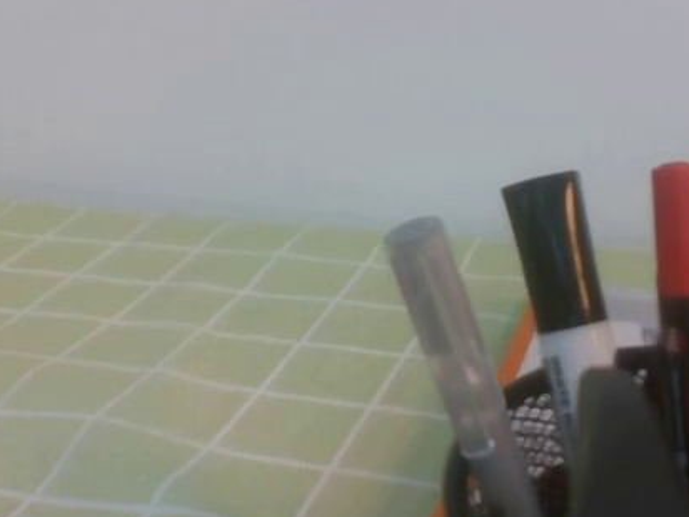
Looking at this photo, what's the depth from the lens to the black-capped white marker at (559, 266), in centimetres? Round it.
20
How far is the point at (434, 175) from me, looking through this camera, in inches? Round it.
21
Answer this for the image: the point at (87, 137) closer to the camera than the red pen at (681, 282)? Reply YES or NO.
NO
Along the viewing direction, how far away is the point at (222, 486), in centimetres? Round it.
35
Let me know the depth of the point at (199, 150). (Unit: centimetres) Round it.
58
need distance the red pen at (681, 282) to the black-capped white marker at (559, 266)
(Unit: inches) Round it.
1
